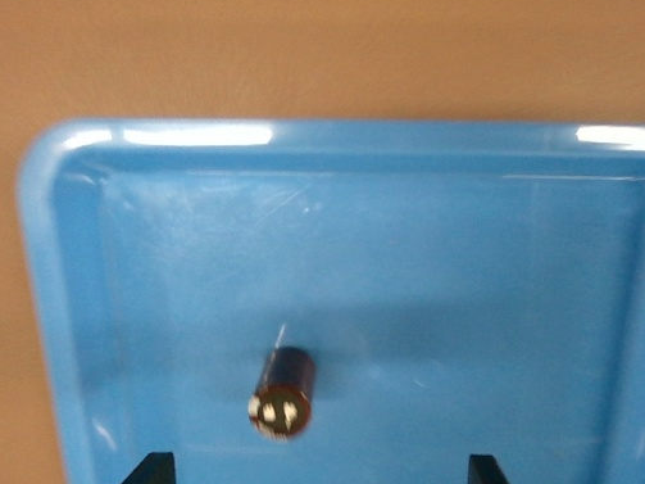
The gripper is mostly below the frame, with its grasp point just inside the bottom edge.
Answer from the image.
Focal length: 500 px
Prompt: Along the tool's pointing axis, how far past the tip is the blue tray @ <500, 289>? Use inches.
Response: 4.1 inches.

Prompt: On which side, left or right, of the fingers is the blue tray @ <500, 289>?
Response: Right.

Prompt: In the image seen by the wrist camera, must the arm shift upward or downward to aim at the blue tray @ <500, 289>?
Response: Up.

